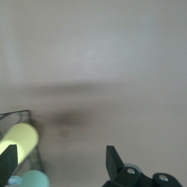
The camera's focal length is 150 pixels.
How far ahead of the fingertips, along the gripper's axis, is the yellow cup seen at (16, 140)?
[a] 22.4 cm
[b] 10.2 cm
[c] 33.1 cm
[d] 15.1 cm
d
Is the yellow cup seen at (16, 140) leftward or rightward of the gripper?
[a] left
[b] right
a
